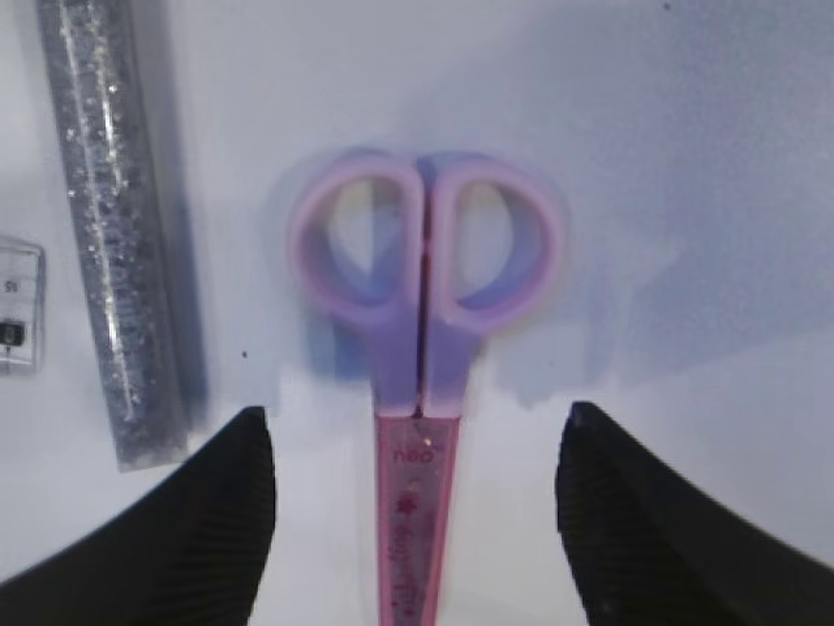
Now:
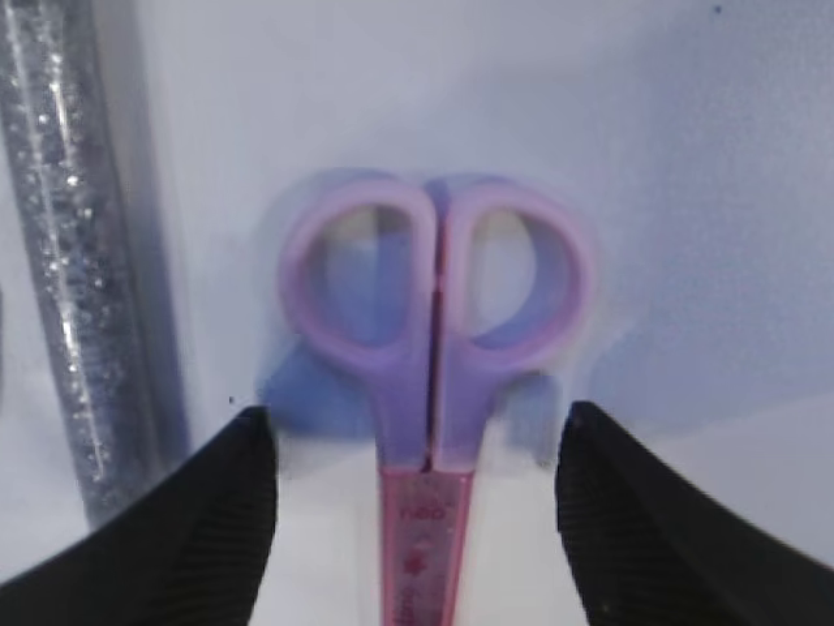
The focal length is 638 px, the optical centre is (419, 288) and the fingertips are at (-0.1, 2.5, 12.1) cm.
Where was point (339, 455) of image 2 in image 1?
[339, 396]
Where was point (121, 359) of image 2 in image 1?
[151, 312]
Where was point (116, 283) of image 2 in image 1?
[148, 245]
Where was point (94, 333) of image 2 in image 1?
[128, 287]
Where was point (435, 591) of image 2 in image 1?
[426, 529]
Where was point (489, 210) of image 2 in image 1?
[470, 183]
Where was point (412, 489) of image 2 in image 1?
[404, 433]
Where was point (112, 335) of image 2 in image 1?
[144, 290]
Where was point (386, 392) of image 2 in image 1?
[381, 345]
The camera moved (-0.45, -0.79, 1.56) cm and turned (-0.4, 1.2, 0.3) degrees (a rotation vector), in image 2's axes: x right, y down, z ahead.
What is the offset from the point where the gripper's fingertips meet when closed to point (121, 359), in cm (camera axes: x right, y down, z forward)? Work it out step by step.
In image 1: (151, 312)
Lens distortion: small
With the camera's turn undone = (151, 312) rotated by (0.4, -1.2, -0.3) degrees = (135, 309)
Shift in y = 309 − 359 = -50 px
Pixels from centre = 309 − 288 = 21 px
Depth = (focal length × move down − pixels from centre × move ahead) ÷ shift = (638 × (-0.79) − 21 × 1.56) ÷ (-50) = (-504.02 − 32.76) ÷ (-50) = -536.78 ÷ (-50) = 10.7 cm
Right of the camera = (x − centre x) × depth ÷ focal length = (121 − 419) × 10.7 ÷ 638 = -5.0 cm
Down from the camera = (y − centre y) × depth ÷ focal length = (359 − 288) × 10.7 ÷ 638 = 1.2 cm
Offset = (right, down, depth) − fingertips = (-5.0, 1.2, 10.7) − (-0.1, 2.5, 12.1) = (-4.9, -1.3, -1.4) cm
Is that point where the fingertips would close? maybe
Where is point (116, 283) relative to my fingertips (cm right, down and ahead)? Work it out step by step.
In image 1: (148, 245)
Lens distortion: small
With the camera's turn undone = (148, 245) rotated by (0.4, -1.2, -0.3) degrees = (132, 242)
Shift in y = 242 − 283 = -41 px
Pixels from centre = 242 − 288 = -46 px
Depth = (focal length × move down − pixels from centre × move ahead) ÷ shift = (638 × (-0.79) − (-46) × 1.56) ÷ (-41) = (-504.02 − (-71.76)) ÷ (-41) = -432.26 ÷ (-41) = 10.5 cm
Right of the camera = (x − centre x) × depth ÷ focal length = (116 − 419) × 10.5 ÷ 638 = -5.0 cm
Down from the camera = (y − centre y) × depth ÷ focal length = (283 − 288) × 10.5 ÷ 638 = -0.1 cm
Offset = (right, down, depth) − fingertips = (-5.0, -0.1, 10.5) − (-0.1, 2.5, 12.1) = (-4.9, -2.6, -1.6) cm
Is that point where the fingertips would close? no
